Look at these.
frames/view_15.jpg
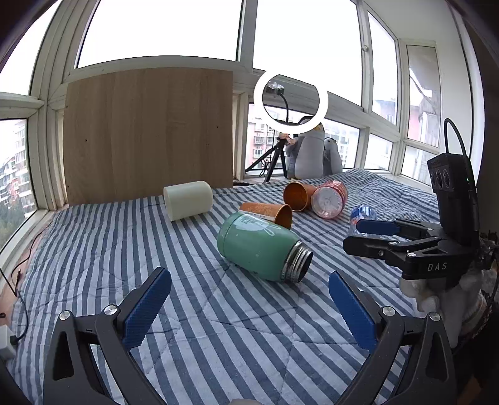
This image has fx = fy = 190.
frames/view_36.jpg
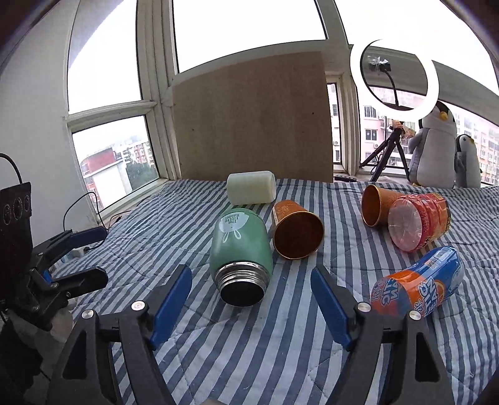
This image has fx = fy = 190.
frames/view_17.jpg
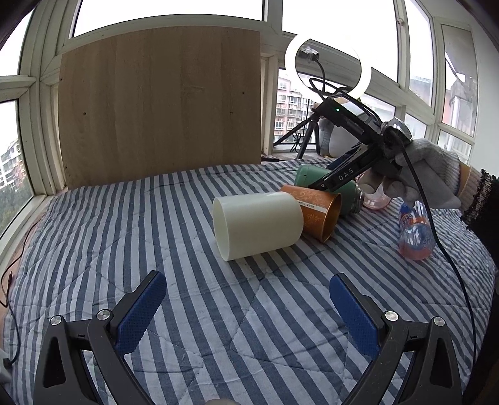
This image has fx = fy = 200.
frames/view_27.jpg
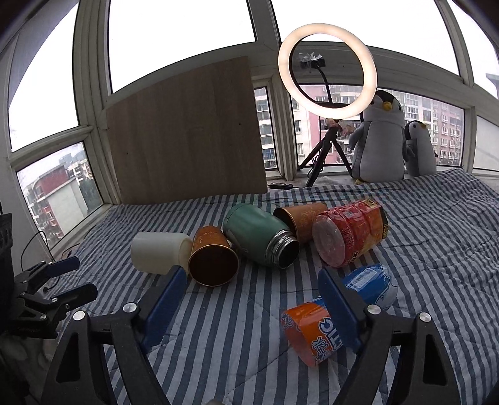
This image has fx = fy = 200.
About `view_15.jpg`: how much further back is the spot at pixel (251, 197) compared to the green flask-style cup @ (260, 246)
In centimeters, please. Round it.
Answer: 30 centimeters.
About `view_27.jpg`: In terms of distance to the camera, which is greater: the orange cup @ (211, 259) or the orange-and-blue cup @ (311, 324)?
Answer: The orange cup.
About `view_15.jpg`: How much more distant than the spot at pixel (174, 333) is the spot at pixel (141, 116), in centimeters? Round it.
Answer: 27 centimeters.
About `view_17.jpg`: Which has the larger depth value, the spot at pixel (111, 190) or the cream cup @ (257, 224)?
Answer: The spot at pixel (111, 190).
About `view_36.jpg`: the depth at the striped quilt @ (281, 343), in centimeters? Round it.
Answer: 16 centimeters.
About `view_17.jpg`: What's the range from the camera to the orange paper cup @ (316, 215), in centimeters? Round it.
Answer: 24 centimeters.
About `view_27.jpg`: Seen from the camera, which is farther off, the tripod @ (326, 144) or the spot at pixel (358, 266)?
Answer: The tripod @ (326, 144).
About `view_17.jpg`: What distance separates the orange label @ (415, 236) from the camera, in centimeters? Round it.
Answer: 22 centimeters.
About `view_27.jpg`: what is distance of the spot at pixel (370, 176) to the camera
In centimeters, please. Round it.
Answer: 50 centimeters.
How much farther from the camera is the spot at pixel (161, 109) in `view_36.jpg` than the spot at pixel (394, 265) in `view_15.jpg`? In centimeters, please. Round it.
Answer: 55 centimeters.
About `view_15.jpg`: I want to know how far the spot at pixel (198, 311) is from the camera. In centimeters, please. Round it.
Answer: 20 centimeters.
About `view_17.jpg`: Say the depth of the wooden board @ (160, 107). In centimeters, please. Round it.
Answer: 41 centimeters.
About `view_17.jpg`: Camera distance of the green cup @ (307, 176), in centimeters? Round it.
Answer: 32 centimeters.
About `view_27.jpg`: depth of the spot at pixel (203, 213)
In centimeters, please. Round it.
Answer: 49 centimeters.
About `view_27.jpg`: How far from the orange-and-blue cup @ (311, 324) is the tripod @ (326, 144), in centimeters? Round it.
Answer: 47 centimeters.
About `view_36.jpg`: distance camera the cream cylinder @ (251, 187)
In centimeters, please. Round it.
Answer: 40 centimeters.
